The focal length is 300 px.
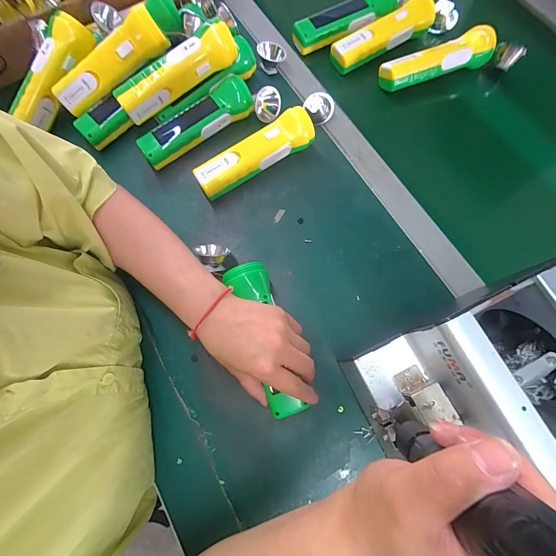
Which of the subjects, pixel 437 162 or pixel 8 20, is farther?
pixel 437 162

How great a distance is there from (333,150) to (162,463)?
0.438 meters

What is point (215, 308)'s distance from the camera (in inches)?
11.02

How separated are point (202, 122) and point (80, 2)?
24.2 cm

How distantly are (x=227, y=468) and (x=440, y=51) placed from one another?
61.4 centimetres

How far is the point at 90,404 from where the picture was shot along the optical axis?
240 mm

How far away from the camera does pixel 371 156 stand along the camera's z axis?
1.381 feet

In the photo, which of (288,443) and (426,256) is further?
(426,256)

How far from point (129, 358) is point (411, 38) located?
61.2 centimetres

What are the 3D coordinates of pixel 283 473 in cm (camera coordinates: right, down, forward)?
(0.6, 20.3, 31.4)

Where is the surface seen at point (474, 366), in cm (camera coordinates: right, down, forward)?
(13.6, 6.1, 20.8)

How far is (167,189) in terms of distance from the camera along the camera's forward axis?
41.0 cm

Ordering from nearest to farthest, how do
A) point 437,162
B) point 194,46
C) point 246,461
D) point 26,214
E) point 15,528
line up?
point 15,528, point 26,214, point 246,461, point 194,46, point 437,162

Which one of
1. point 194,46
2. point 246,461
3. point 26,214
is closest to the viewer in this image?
point 26,214

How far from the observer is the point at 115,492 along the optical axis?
9.22 inches

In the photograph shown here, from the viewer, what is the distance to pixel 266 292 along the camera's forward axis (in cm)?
33.4

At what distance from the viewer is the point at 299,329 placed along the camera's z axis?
31.0cm

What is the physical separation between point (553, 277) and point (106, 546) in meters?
0.398

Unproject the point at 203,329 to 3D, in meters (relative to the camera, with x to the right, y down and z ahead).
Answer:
(-0.068, 0.047, 0.275)

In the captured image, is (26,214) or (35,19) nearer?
(26,214)

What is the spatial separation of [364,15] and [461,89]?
19.8cm

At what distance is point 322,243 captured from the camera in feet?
1.258

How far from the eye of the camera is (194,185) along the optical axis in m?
0.411
